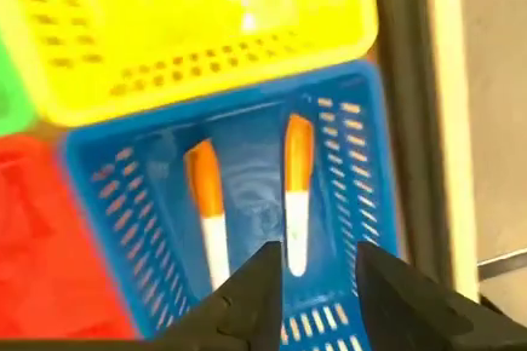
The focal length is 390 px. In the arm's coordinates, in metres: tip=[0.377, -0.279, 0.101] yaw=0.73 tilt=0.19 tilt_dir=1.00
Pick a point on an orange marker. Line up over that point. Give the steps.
Orange marker: pixel (299, 134)
Going straight down, the gripper lands at: (268, 166)
Error right in the picture ≈ 0.015 m
Error up in the picture ≈ 0.018 m
Picture right, in the arm's axes = (cos(yaw), sin(yaw)) = (cos(0.73), sin(0.73)) = (0.745, 0.667)
Picture up, in the arm's axes = (-sin(yaw), cos(yaw)) = (-0.667, 0.745)
Move = error right × picture right + error up × picture up = 0.015 × (0.745, 0.667) + 0.018 × (-0.667, 0.745) = (-0.001, 0.023) m
Goal = tip + move = (0.377, -0.279) + (-0.001, 0.023) = (0.376, -0.256) m
Length of the move = √((-0.001)² + 0.023²) = 0.023 m
Lined up already (within 0.02 m)? 0.023 ≥ 0.02, so no
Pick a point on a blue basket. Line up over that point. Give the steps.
Blue basket: pixel (125, 153)
Going straight down, the gripper lands at: (268, 166)
Error right in the picture ≈ -0.066 m
Error up in the picture ≈ 0.012 m
Picture right, in the arm's axes = (cos(yaw), sin(yaw)) = (cos(0.73), sin(0.73)) = (0.745, 0.667)
Picture up, in the arm's axes = (-sin(yaw), cos(yaw)) = (-0.667, 0.745)
Move = error right × picture right + error up × picture up = -0.066 × (0.745, 0.667) + 0.012 × (-0.667, 0.745) = (-0.057, -0.035) m
Goal = tip + move = (0.377, -0.279) + (-0.057, -0.035) = (0.320, -0.314) m
Length of the move = √((-0.057)² + (-0.035)²) = 0.067 m
Lined up already (within 0.02 m)? 0.067 ≥ 0.02, so no
